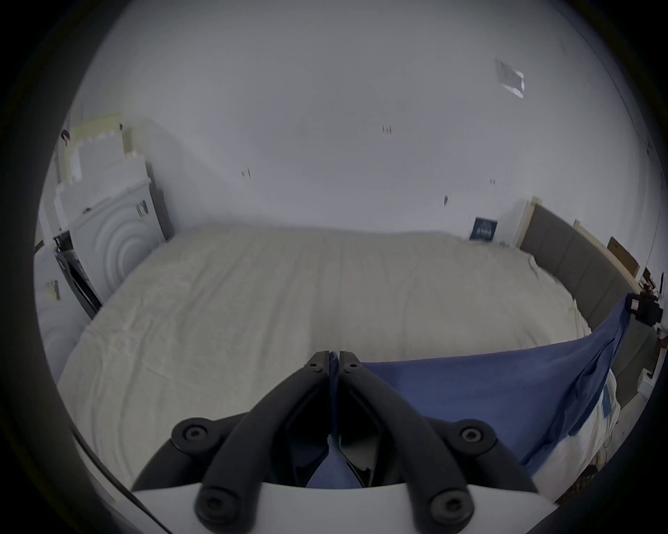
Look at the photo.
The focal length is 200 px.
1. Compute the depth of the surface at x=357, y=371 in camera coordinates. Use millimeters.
~85 mm.
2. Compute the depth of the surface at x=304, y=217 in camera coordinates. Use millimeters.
~948 mm.
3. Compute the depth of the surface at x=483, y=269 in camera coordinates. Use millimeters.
~665 mm.
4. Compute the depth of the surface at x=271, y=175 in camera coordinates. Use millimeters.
~829 mm.
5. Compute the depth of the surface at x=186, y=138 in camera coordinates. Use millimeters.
~684 mm.
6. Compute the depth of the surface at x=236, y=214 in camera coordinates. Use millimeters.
~948 mm.
